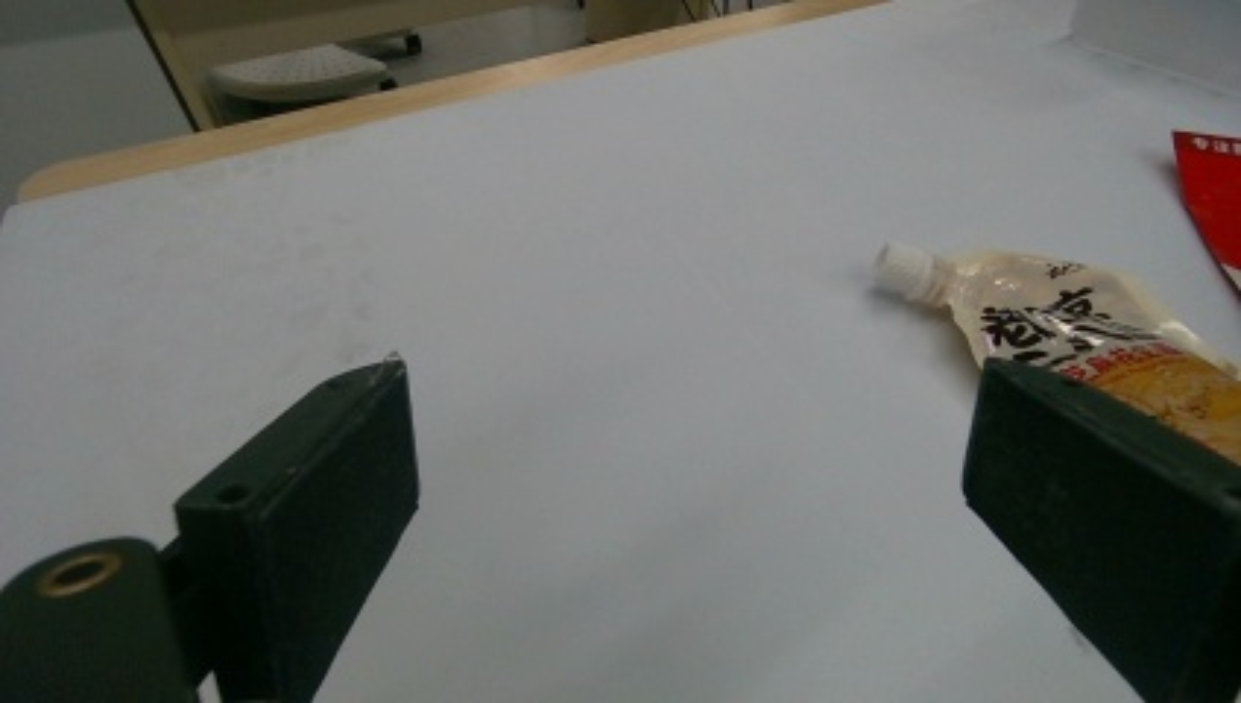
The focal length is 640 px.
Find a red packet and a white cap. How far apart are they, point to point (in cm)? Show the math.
Red packet: pixel (1207, 153), depth ≈ 31.5 cm
White cap: pixel (905, 262), depth ≈ 24.0 cm
Difference in the image plane ≈ 19.5 cm
Depth difference = 31.5 - 24.0 = 7.5 cm
Total distance = √(difference in the image plane² + depth difference²) = √(19.5² + 7.5²) = 20.9 cm
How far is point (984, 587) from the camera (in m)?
0.171
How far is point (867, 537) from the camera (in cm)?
18.2
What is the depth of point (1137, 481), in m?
0.068
